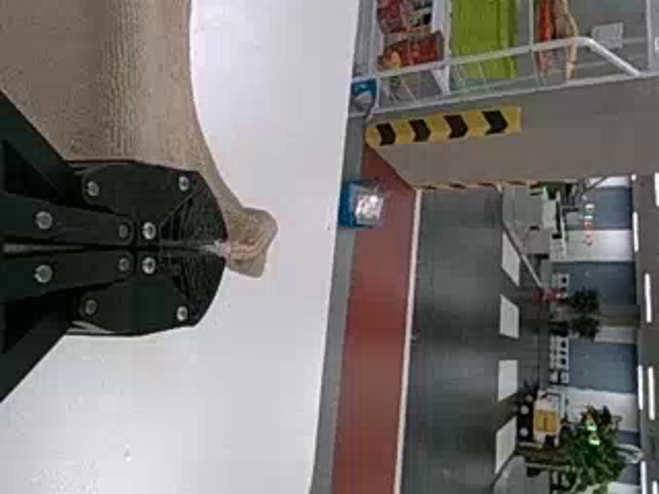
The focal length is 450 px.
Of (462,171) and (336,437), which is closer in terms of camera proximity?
(336,437)

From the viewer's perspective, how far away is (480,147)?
2291 millimetres

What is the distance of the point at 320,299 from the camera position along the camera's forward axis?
1.544ft

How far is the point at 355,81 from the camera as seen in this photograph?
1.58m

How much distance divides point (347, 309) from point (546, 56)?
4.628 ft

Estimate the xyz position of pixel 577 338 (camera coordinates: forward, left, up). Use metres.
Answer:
(11.683, -6.862, -2.543)

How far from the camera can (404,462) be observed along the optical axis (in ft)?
9.53

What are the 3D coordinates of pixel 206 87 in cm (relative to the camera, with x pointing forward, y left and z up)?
(33.7, 8.9, 11.7)

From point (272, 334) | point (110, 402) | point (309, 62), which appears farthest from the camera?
point (309, 62)

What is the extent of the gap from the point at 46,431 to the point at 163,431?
0.247ft

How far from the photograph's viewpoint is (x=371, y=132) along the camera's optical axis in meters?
2.39

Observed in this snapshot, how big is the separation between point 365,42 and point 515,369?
675.4 cm

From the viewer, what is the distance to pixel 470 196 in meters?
4.61

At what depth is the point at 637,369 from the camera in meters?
10.79

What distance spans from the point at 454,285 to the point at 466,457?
1.77m

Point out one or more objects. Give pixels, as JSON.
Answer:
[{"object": "towel", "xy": [155, 93]}]

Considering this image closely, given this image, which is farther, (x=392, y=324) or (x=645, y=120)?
(x=392, y=324)

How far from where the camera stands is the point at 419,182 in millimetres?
2880
